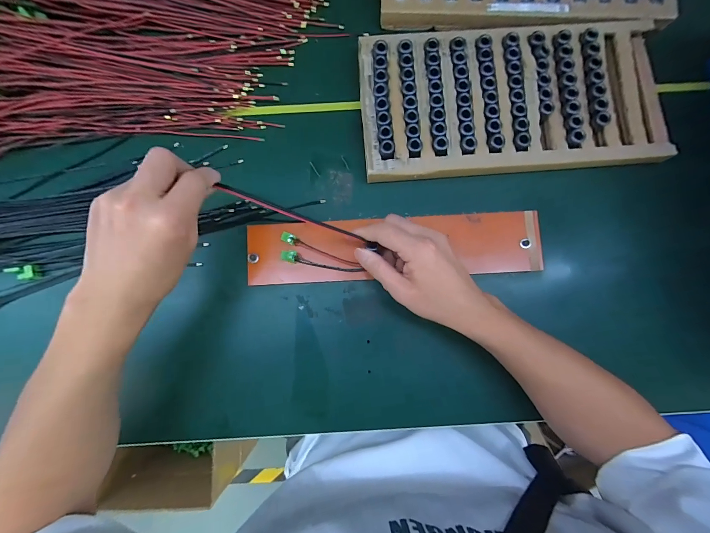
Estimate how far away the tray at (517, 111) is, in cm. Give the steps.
Edge pixels: (360, 109), (656, 89)
True size: about 35.1 cm
Apparent size = sqrt((656 - 360)^2 + (109 - 89)^2) = 297 px
Focal length: about 300 px
Distance from the camera = focal length * true size / apparent size = 300 * 35.1 / 297 = 35.5 cm
